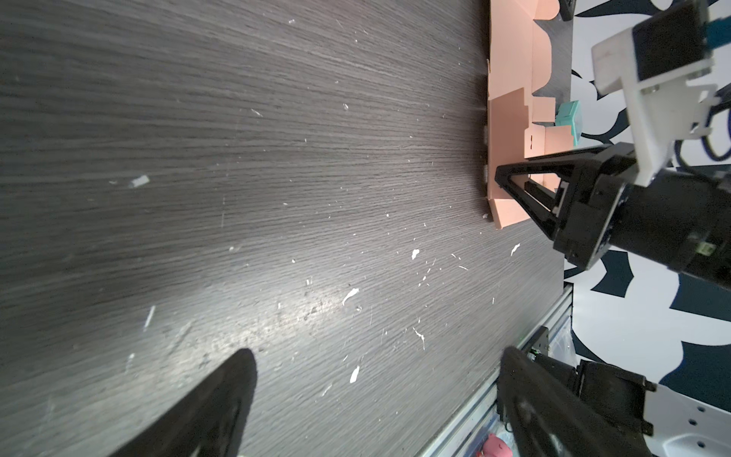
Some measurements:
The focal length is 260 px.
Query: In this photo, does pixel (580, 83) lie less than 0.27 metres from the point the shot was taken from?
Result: no
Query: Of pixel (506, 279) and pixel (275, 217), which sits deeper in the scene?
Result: pixel (506, 279)
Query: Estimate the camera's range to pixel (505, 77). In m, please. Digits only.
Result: 0.333
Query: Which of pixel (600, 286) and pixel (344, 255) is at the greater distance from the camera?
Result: pixel (600, 286)
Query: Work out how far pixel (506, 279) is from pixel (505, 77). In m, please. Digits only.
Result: 0.260
